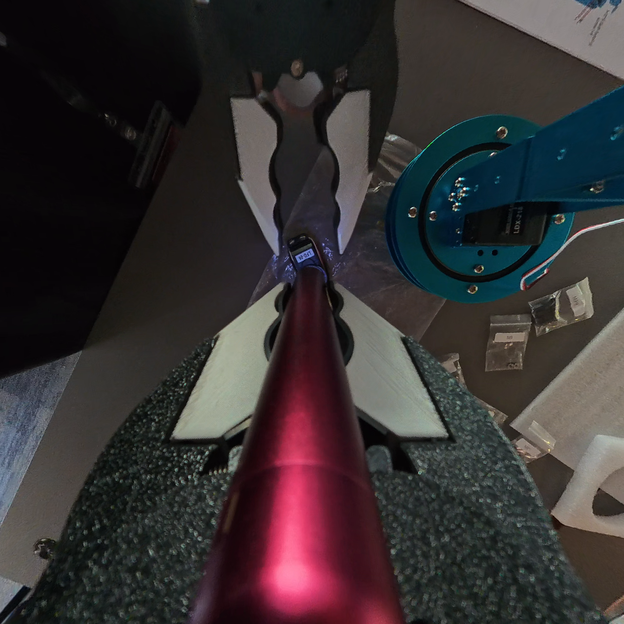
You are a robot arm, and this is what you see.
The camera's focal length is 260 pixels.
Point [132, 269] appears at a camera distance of 10.2in.
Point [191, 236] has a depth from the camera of 9.9in.
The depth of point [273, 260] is 10.1in.
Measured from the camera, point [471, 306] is 10.5in away.
